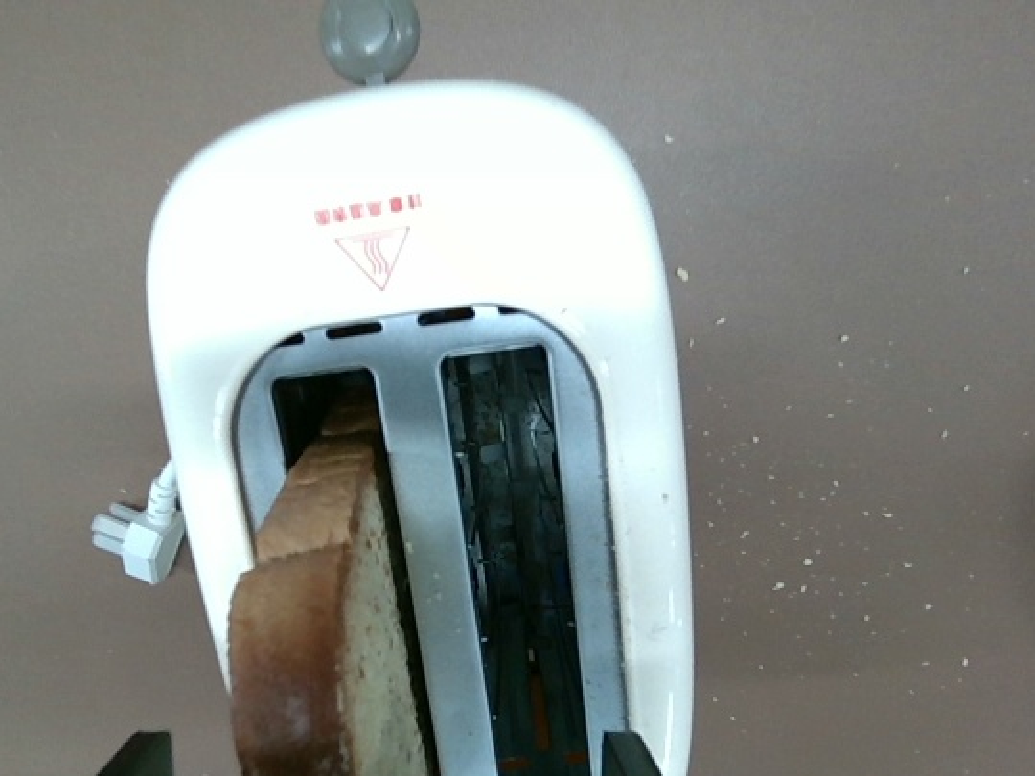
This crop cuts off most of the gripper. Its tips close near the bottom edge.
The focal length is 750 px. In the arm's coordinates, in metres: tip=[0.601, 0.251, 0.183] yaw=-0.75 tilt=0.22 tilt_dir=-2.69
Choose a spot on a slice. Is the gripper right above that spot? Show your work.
Slice: pixel (324, 707)
Spot straight below the gripper: (388, 748)
Offset right in the picture ≈ -0.004 m
Offset up in the picture ≈ 0.034 m
Picture right, in the arm's axes = (cos(yaw), sin(yaw)) = (cos(-0.75), sin(-0.75)) = (0.732, -0.682)
Picture up, in the arm's axes = (-sin(yaw), cos(yaw)) = (0.682, 0.732)
Move = offset right × picture right + offset up × picture up = -0.004 × (0.732, -0.682) + 0.034 × (0.682, 0.732) = (0.020, 0.028) m
New position = tip + move = (0.601, 0.251) + (0.020, 0.028) = (0.621, 0.279) m
Distance to move = √(0.020² + 0.028²) = 0.034 m
Lined up (within 0.02 m)? 0.034 ≥ 0.02, so no
